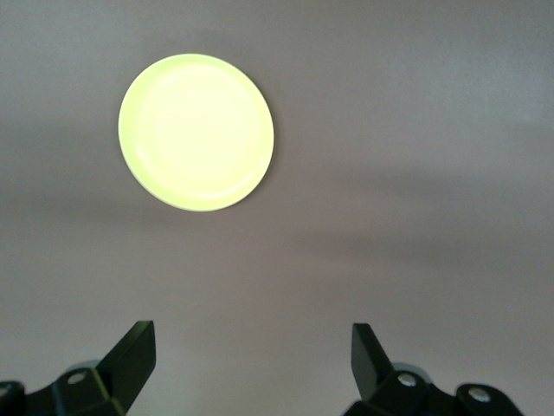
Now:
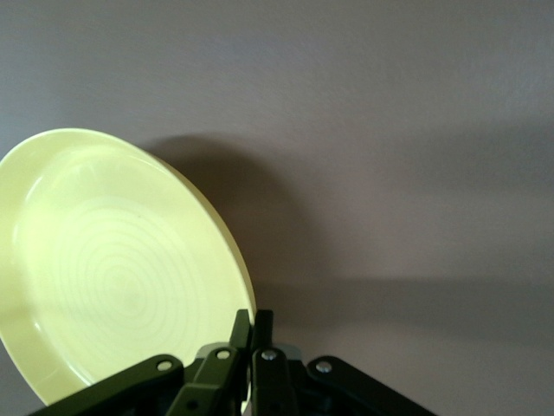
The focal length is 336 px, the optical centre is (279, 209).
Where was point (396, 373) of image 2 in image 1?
[301, 179]
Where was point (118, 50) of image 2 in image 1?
out of view
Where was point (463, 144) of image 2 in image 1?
[344, 73]
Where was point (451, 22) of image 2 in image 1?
[347, 21]
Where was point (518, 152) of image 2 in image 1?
[362, 81]
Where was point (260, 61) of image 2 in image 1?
[266, 13]
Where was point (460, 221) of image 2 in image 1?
[338, 107]
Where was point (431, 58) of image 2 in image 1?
[338, 34]
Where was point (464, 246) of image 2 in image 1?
[338, 118]
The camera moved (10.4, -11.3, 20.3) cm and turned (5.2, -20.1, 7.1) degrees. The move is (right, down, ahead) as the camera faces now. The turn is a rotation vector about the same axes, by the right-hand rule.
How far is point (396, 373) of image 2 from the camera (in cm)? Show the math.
Same point in image 1: (301, 179)
Lens distortion: small
Without the rotation = (301, 179) rotated by (-5.2, 20.1, -7.1) degrees = (424, 198)
Disparity in y = 198 - 373 = -175 px
Pixels from centre = 198 - 209 = -11 px
Depth = (focal length * move down - pixels from centre * move ahead) / disparity = (336 * (-11.3) - (-11) * 20.3) / (-175) = (-3796.8 - (-223.3)) / (-175) = -3573.5 / (-175) = 20.4 cm
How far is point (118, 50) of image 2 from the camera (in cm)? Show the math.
Same point in image 1: out of view, so can't triangulate
Estimated depth ~ 20.0 cm
